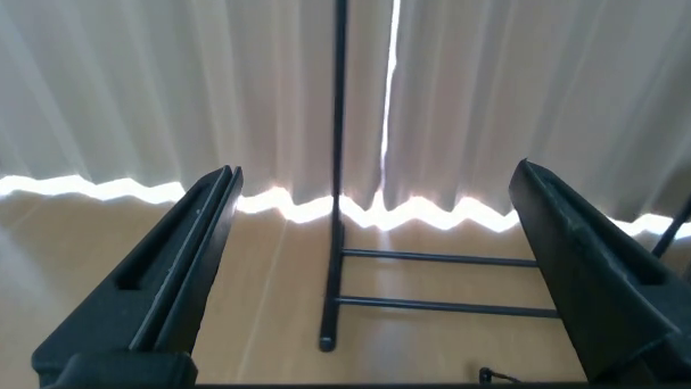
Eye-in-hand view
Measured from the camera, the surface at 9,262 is 98.3 centimeters away.
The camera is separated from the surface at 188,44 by 92.2 centimeters.
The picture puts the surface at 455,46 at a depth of 86.0 centimeters.
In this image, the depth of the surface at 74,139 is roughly 110.7 centimeters.
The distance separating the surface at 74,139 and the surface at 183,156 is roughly 33.9 centimeters.
